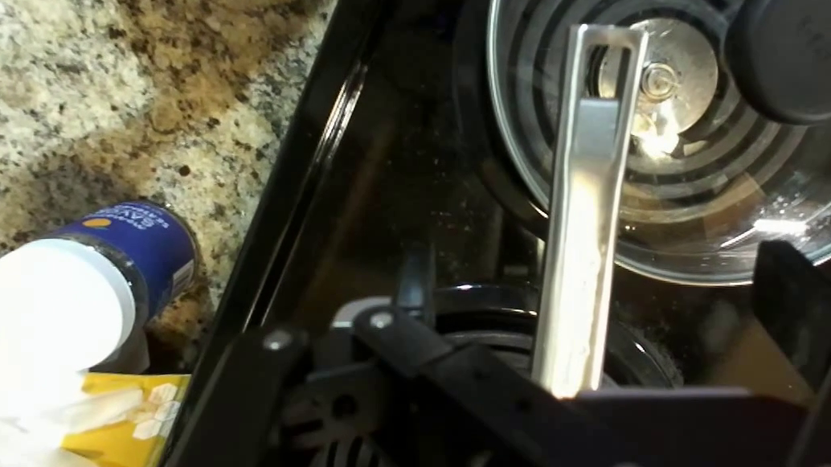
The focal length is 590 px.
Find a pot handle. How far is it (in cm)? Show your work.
Position in the image: (585, 235)
Opposite edges: (551, 207), (618, 215)
Size in the image = √((618 - 551)² + (215 - 207)²) = 67 px
Physical size ≈ 2.0 cm
Distance from the camera = focal length · physical size / size in the image = 590 · 2.0 / 67 = 17.6 cm
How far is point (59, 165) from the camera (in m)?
0.344
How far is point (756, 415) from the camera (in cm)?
9.2
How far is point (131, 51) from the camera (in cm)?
32.5
